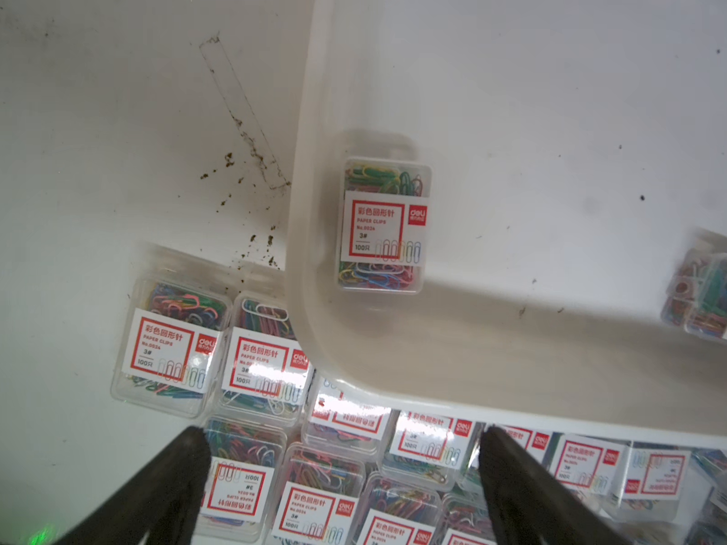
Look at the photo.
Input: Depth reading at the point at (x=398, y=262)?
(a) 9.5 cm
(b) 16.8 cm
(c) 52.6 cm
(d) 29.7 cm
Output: b
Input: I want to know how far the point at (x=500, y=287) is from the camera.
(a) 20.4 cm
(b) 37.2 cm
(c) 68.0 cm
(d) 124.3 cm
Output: a
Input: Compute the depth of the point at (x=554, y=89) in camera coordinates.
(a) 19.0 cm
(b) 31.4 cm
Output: a
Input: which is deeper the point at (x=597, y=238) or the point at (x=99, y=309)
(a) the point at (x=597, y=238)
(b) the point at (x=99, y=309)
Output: a
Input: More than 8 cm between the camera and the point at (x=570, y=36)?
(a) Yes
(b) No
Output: a
